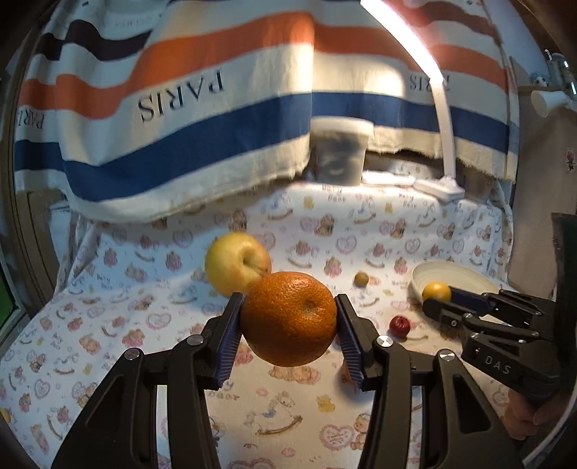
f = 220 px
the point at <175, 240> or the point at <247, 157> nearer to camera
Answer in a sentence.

The point at <247, 157> is in front.

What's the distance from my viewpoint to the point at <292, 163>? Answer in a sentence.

The depth is 11.4 inches.

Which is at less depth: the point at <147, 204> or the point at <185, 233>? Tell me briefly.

Looks like the point at <147, 204>.

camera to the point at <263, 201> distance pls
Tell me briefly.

Looks like 12.6 inches.

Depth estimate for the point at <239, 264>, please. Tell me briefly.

Around 10.5 inches.

